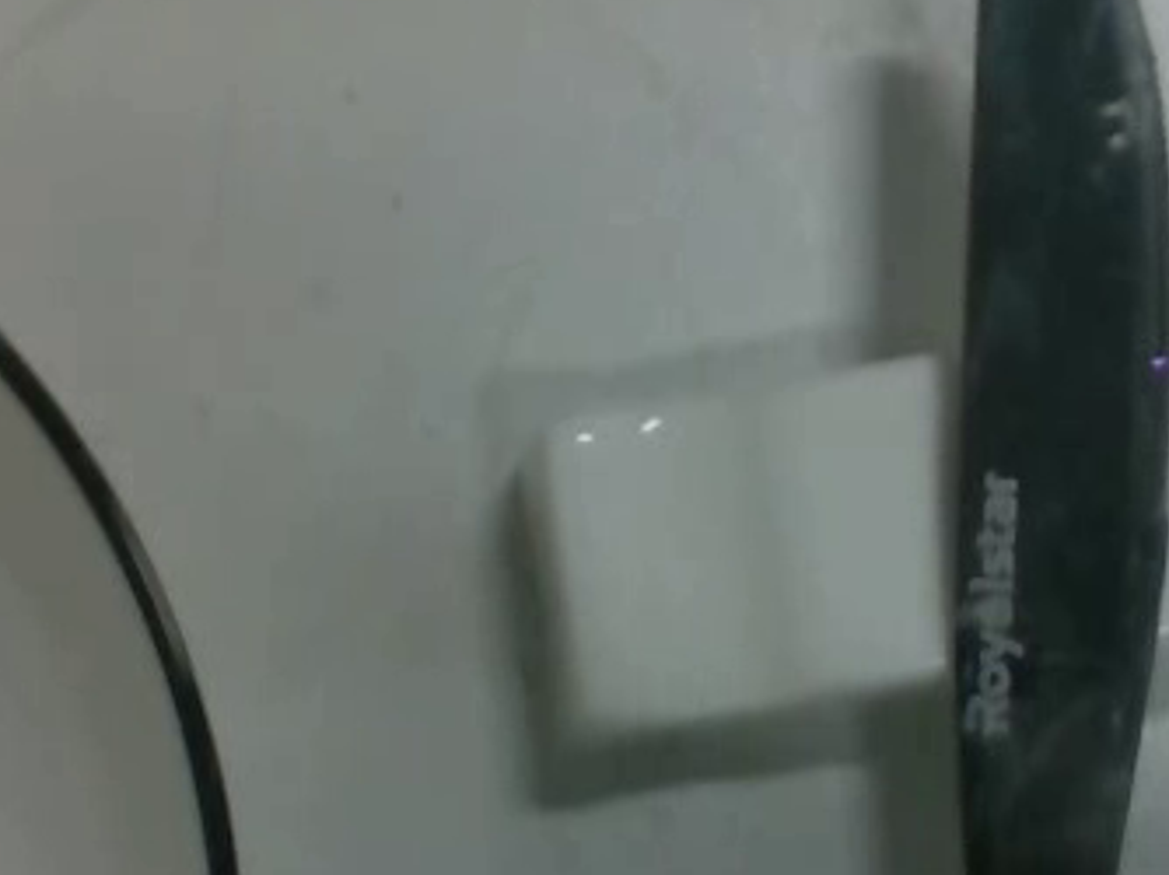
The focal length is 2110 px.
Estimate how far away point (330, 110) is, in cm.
21.4
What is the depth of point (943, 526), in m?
0.20
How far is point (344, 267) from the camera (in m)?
0.21
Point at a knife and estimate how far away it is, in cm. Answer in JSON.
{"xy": [1051, 691], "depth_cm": 19.2}
